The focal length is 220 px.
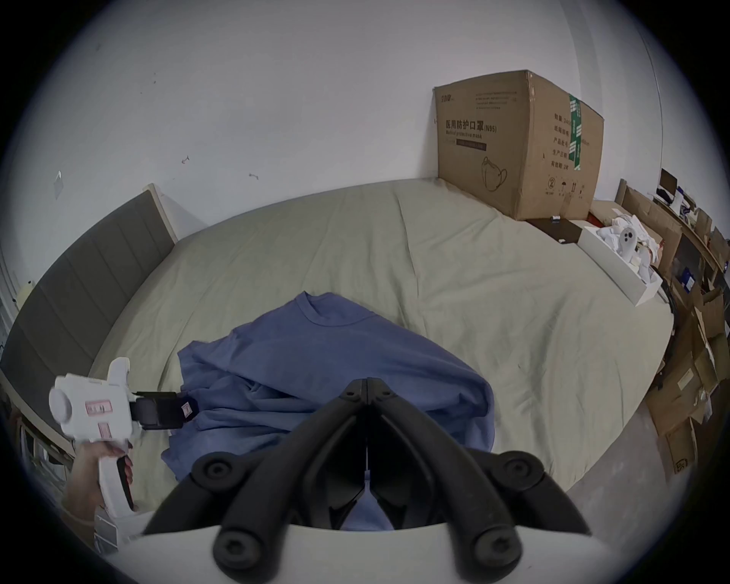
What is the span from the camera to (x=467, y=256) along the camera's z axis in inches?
16.71

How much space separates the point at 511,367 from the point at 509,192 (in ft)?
1.99

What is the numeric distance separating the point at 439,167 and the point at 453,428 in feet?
3.78

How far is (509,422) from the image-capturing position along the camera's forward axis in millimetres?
183

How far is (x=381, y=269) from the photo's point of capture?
422 millimetres

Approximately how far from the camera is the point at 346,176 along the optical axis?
942 millimetres

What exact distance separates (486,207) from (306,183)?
79.2 cm

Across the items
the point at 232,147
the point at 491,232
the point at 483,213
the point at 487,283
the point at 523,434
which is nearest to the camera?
the point at 523,434

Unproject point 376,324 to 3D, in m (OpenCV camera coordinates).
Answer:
(0.015, 0.044, 0.288)

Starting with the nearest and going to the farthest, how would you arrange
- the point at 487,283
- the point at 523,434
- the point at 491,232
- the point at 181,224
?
the point at 523,434 → the point at 487,283 → the point at 491,232 → the point at 181,224

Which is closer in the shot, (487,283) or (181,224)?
(487,283)

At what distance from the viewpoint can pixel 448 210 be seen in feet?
2.03

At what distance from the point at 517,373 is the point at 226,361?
1.346 ft

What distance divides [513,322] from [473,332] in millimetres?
75

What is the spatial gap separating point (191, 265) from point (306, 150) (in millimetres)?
691

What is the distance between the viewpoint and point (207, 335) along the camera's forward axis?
13.36 inches

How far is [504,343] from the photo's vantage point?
10.31 inches

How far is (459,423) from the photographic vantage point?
0.18 meters

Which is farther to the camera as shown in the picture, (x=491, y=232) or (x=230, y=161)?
(x=230, y=161)

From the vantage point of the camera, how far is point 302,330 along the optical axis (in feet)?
1.01

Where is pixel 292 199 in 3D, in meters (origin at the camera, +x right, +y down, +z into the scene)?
(-0.346, -0.442, 0.932)

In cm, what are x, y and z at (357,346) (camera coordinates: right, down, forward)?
(-0.9, 6.7, 26.4)
